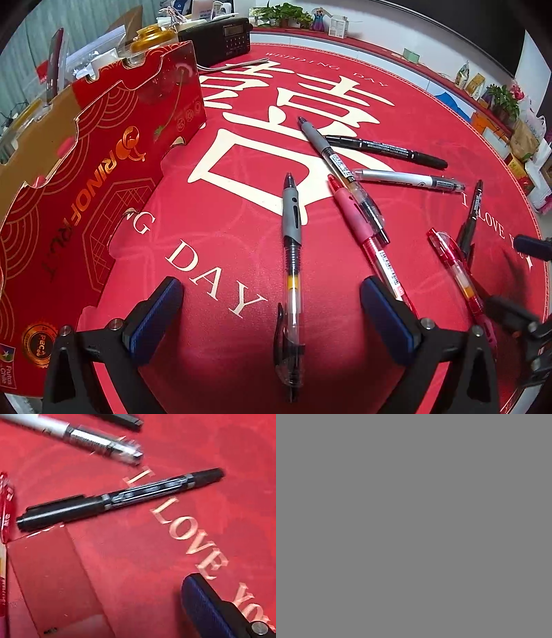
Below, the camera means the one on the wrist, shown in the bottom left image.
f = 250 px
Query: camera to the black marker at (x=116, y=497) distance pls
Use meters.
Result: I'd estimate 0.145m.
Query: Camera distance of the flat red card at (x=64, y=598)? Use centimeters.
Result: 11.6cm or so.
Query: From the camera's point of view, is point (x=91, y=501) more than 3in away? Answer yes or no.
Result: yes
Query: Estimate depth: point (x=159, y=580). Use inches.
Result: That's 5.5in.
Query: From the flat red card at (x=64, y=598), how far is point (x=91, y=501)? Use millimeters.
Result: I'd say 57mm.
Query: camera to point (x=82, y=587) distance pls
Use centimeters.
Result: Point (x=82, y=587) sits about 12.1cm away.
